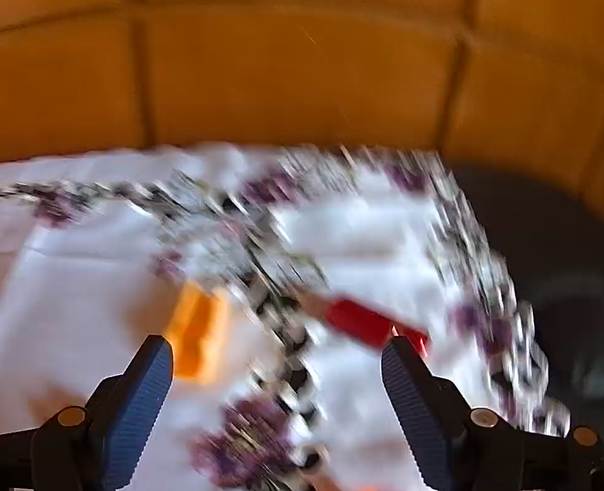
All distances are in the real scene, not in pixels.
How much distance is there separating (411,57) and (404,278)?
11.04 inches

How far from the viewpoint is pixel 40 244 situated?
267mm

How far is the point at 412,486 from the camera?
0.175 metres

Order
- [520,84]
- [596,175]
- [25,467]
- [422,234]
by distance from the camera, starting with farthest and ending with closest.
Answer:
[596,175] → [520,84] → [422,234] → [25,467]

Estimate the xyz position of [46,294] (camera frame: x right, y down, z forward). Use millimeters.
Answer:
(-192, 38, 237)

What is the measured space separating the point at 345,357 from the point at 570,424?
0.596 ft

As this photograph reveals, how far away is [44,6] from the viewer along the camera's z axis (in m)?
0.284

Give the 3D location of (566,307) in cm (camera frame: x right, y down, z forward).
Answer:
(24.7, 5.7, 28.8)

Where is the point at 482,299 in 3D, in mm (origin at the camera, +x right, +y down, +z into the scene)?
(145, 44, 280)

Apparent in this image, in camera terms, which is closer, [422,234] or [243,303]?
[243,303]

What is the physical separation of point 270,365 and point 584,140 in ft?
2.133

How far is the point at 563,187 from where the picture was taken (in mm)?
439

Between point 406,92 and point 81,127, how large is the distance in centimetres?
41.0

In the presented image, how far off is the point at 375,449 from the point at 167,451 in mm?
117

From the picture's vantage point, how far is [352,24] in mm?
370

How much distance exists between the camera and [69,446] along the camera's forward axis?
59 millimetres

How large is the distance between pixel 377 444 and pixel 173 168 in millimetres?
305

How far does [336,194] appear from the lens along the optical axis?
352 mm

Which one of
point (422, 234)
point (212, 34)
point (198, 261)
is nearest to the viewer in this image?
point (198, 261)

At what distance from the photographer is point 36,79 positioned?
1.118 ft

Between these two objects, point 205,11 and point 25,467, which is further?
point 205,11

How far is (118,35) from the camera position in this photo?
33.4 centimetres

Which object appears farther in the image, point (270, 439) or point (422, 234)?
point (422, 234)
